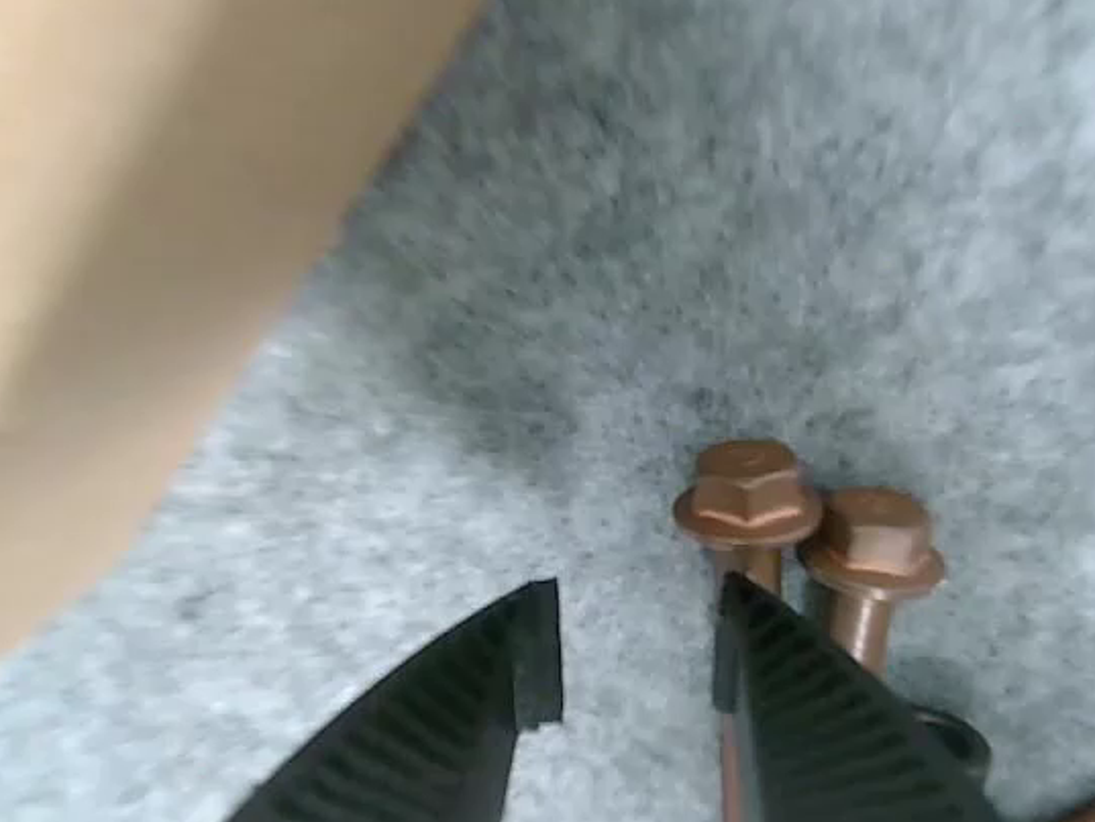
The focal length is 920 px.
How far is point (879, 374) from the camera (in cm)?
13.3
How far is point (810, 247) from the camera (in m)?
0.128
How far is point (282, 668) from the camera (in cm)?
15.3
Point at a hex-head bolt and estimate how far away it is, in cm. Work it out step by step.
Location: (869, 553)
Opposite edges: (814, 535), (910, 596)
Size in the image = sqrt((910 - 814)^2 + (596 - 535)^2) = 114 px
True size: about 1.5 cm
Depth = focal length * true size / size in the image = 920 * 1.5 / 114 = 12.1 cm
